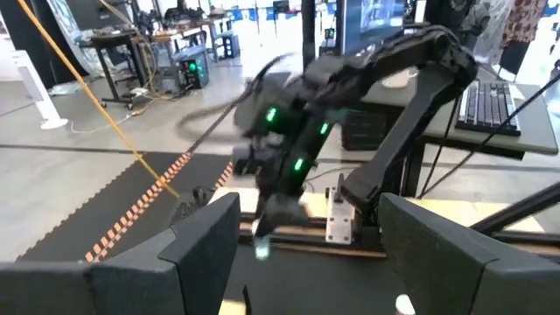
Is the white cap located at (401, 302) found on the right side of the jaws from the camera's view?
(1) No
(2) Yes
(2) Yes
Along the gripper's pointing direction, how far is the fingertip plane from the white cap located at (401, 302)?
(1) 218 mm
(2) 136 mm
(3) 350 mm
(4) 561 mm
(1) 218 mm
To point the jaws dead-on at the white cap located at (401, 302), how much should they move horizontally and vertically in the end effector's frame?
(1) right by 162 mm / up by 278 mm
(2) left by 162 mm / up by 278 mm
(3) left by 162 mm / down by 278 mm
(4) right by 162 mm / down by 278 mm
(4) right by 162 mm / down by 278 mm
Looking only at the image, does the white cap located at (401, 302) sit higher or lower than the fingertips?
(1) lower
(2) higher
(1) lower
